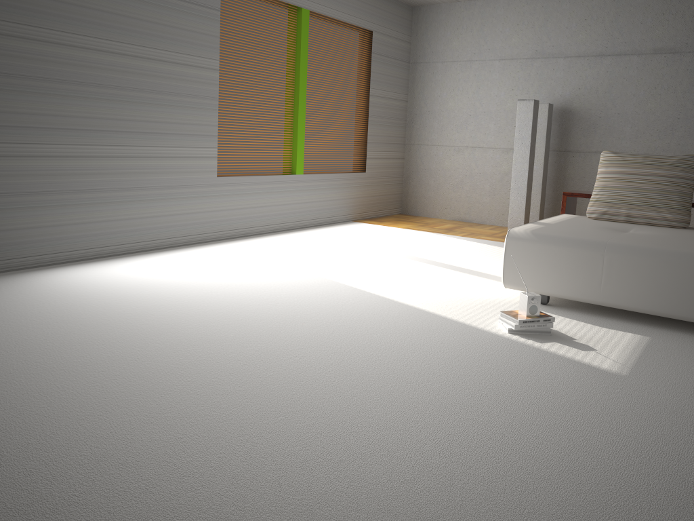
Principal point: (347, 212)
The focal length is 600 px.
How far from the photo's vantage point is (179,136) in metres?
5.68

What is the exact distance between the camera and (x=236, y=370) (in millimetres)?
2825

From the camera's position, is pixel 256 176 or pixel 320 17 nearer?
pixel 256 176

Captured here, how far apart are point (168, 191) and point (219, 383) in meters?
3.32

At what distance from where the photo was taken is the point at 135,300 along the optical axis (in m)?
3.90

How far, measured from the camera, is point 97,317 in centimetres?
352

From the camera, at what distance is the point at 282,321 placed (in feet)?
11.8

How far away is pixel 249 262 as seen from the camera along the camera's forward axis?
523 centimetres

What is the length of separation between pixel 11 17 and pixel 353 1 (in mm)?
4441

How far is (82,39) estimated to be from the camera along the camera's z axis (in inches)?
188

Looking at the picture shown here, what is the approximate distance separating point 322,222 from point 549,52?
3.75 m

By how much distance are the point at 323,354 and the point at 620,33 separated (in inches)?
248

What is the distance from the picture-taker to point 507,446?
2.23 m

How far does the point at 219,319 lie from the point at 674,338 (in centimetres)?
276

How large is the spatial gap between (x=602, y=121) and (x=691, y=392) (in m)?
5.44

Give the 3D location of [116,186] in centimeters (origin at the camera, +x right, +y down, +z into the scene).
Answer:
(-199, -22, 519)

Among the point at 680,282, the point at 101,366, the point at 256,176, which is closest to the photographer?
the point at 101,366

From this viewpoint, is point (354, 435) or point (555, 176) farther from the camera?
point (555, 176)

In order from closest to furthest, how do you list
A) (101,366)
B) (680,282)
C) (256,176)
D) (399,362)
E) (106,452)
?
1. (106,452)
2. (101,366)
3. (399,362)
4. (680,282)
5. (256,176)

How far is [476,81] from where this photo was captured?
28.0 ft

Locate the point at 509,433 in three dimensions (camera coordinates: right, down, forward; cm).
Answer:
(63, 86, 232)

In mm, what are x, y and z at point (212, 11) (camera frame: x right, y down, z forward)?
(-1313, -1963, 5846)
